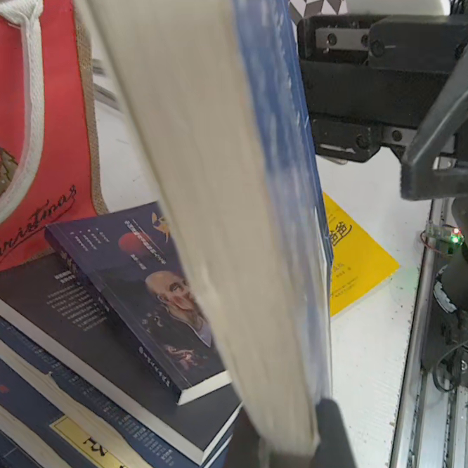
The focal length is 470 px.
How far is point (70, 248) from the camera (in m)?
0.387
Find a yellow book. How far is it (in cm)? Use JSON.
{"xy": [364, 265], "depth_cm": 51.2}
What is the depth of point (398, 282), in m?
0.526
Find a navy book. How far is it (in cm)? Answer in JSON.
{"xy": [120, 254], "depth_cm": 39.9}
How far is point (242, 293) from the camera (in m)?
0.063
